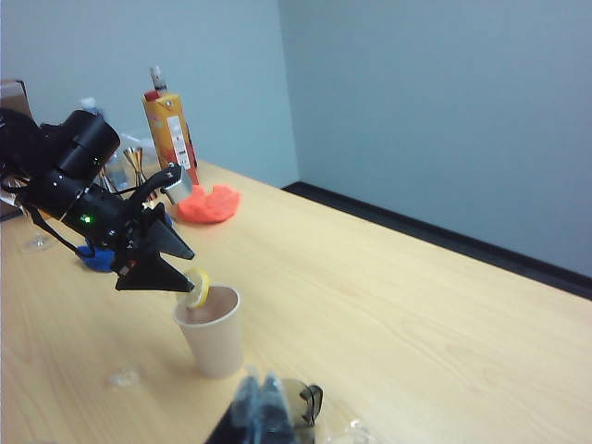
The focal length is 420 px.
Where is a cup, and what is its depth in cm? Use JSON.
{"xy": [210, 327], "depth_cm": 45.7}
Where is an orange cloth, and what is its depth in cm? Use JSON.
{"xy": [215, 207], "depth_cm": 89.4}
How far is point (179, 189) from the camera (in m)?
0.459
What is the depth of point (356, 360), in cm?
51.0
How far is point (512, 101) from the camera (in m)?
1.620
